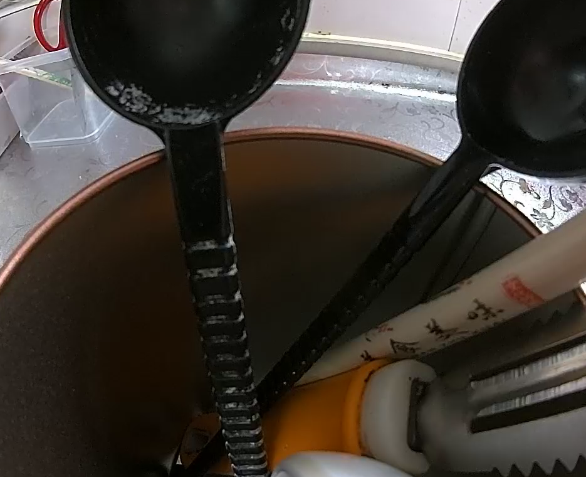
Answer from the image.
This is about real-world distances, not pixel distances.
| distance from the point at (56, 135) to the point at (554, 213) | 44.2 centimeters |
| distance between the point at (324, 95) and the point at (16, 8) | 34.7 centimeters |
| depth diff the point at (324, 95) - the point at (554, 213) | 8.3 centimeters |
| the point at (432, 137) range from camera | 32.8 centimeters |
